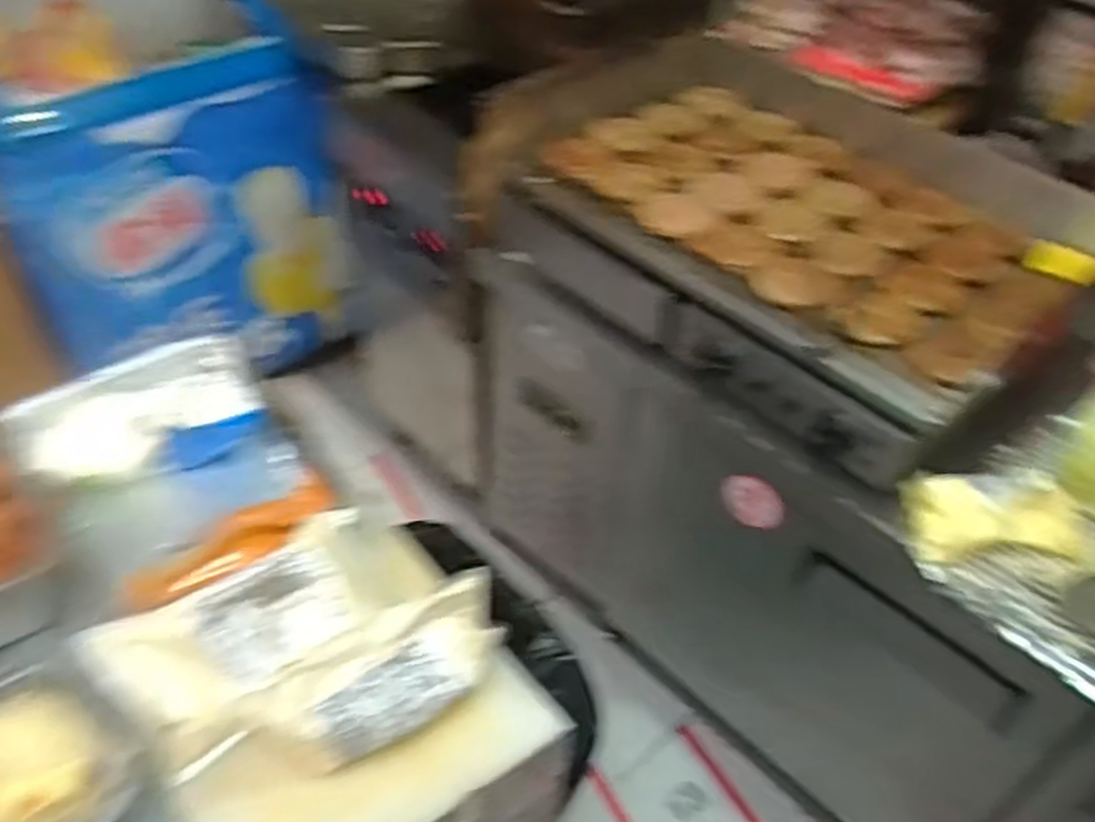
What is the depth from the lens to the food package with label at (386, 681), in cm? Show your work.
Edge pixels: (249, 727), (490, 582)
Real size parallel to the image plane ≈ 25.3 cm
Size in the image = √((490 − 249)² + (727 − 582)²) = 281 px
Focal length ≈ 870 px
Depth = focal length × real size ÷ size in the image = 870 × 25.3 ÷ 281 = 78.3 cm
